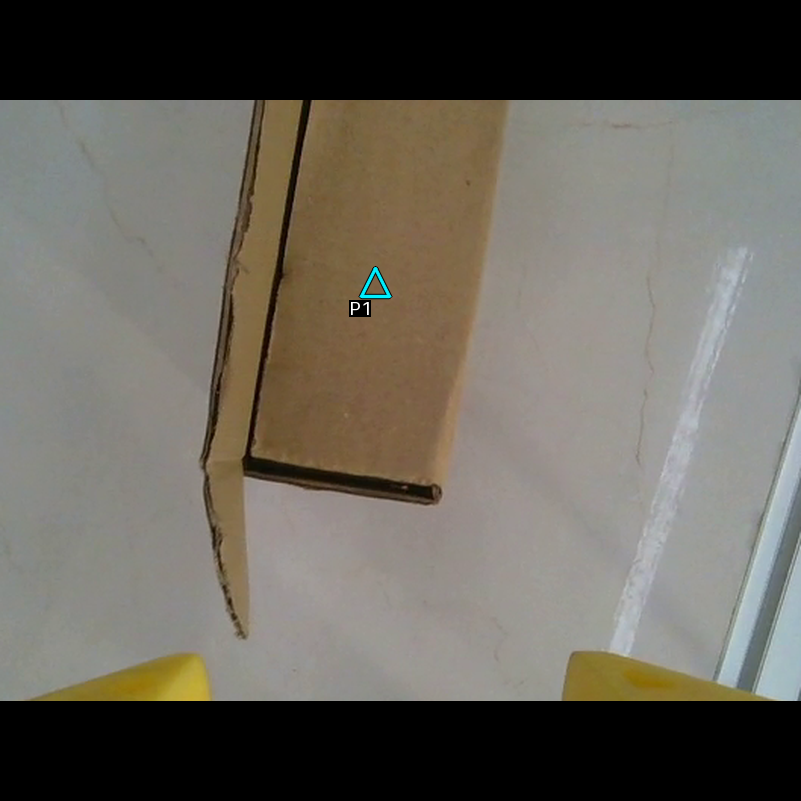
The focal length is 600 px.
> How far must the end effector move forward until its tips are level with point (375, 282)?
0.086 m
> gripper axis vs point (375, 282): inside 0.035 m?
no
